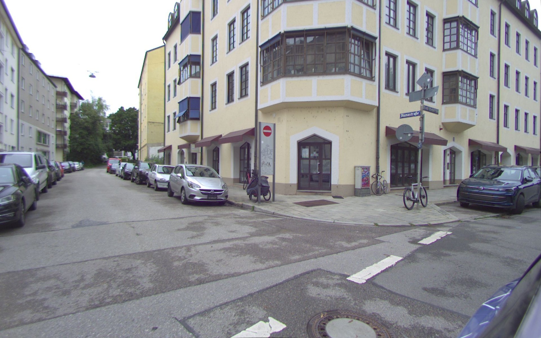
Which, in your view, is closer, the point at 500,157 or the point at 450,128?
the point at 450,128

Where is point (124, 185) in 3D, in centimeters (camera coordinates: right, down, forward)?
(-867, 117, 1701)

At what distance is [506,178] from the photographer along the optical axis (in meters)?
10.1

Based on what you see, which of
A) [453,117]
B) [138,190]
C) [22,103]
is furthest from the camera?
[22,103]

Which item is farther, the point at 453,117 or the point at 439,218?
the point at 453,117

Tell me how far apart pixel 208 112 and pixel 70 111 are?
72107mm

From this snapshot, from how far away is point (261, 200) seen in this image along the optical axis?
35.9 ft

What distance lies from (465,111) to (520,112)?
46.9 ft

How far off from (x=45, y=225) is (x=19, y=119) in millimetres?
36790

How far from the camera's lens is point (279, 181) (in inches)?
516

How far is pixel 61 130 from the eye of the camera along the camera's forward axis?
2397 inches

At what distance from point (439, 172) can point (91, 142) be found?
67.4m

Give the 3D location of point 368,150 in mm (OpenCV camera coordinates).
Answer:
(4757, -700, 13123)

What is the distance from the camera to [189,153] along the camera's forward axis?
24.3m

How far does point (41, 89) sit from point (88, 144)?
25679 millimetres

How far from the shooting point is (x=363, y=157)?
42.4 feet

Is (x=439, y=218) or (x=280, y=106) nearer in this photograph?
(x=439, y=218)

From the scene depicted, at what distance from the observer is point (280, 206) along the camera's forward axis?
31.5 feet

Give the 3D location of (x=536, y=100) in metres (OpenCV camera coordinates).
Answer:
(26.61, -6.19, 27.61)

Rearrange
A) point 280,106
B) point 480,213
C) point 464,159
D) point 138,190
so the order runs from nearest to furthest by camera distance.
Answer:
1. point 480,213
2. point 280,106
3. point 138,190
4. point 464,159

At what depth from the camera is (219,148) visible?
18.8 metres

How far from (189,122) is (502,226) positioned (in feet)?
64.4

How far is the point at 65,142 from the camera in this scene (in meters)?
65.9
